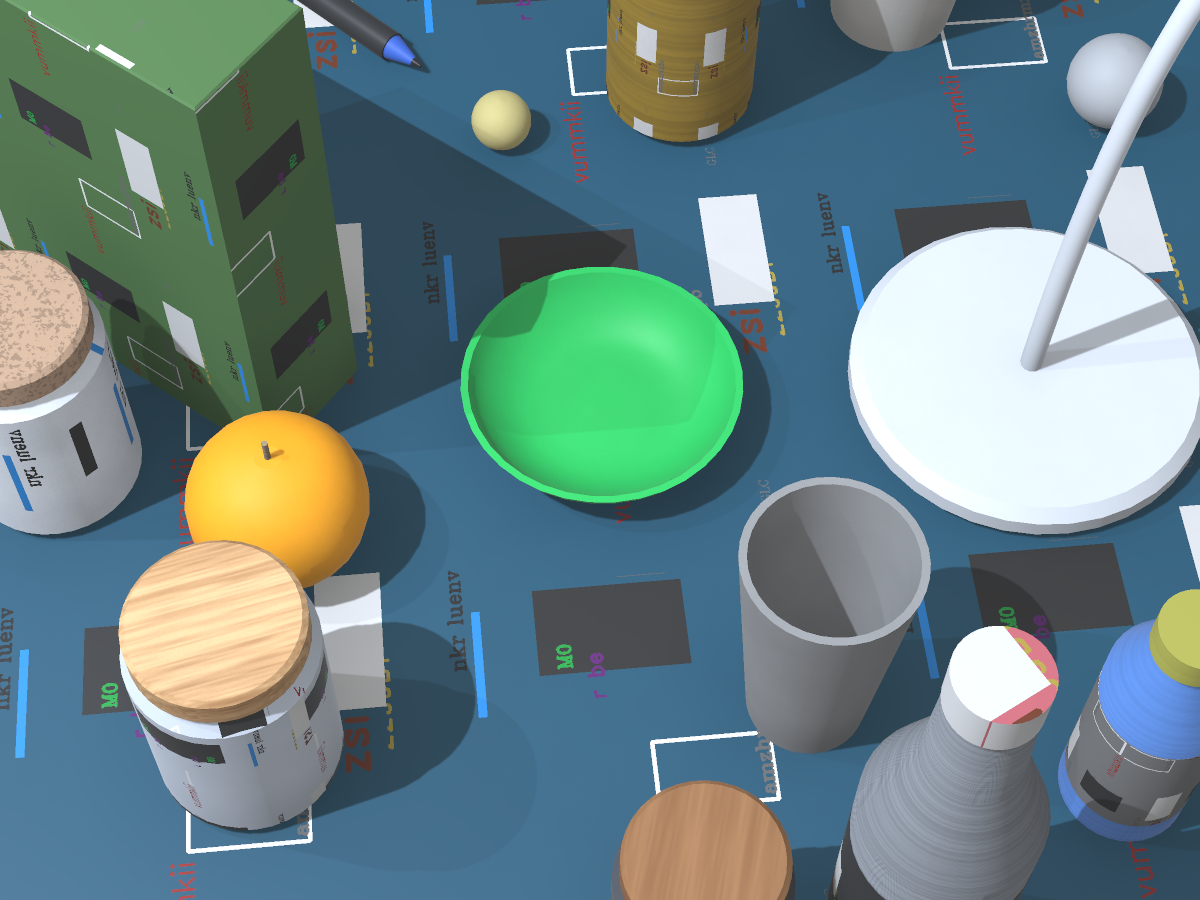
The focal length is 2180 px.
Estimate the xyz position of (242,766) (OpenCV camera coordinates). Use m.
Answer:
(-0.125, 0.111, 0.764)

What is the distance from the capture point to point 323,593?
34.30 inches

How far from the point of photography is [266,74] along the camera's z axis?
74.2cm

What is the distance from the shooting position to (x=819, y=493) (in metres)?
0.774

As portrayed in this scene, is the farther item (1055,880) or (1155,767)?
(1055,880)

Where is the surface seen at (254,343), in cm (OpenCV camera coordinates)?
(-13.2, -4.1, 83.5)

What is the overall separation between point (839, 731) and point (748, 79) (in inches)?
12.44

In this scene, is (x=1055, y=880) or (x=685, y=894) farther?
(x=1055, y=880)

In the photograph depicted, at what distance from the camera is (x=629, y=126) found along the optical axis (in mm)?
1000

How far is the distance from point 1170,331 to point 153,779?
45.6cm

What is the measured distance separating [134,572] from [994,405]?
35.7 cm

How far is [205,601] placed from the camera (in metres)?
0.747

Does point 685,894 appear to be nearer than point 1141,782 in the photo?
Yes

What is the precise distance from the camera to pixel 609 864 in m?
0.813

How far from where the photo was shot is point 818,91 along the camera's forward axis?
1.012m

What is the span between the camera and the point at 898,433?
892 millimetres

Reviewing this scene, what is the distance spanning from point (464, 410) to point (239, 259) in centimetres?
13.4

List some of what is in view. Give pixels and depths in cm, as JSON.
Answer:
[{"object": "bottle", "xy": [957, 784], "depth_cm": 63.0}]
